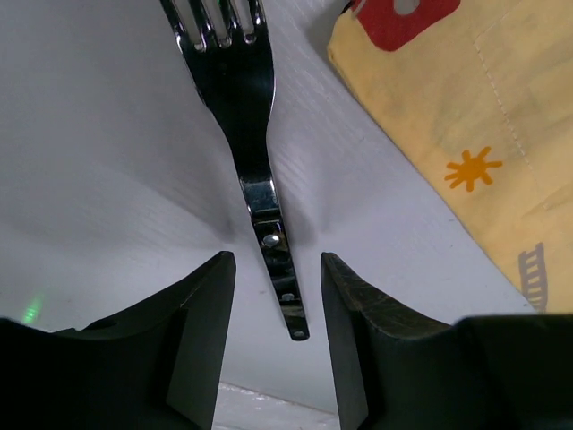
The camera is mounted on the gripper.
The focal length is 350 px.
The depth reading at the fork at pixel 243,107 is 4.1 inches.
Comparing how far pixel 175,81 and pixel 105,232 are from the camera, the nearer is pixel 175,81.
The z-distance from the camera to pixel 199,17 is 3.4 inches.
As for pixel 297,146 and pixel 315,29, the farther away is pixel 297,146.
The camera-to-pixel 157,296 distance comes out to 3.7 inches.
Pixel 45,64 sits 3.7 inches from the camera.
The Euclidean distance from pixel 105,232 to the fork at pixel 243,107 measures 3.3 inches.
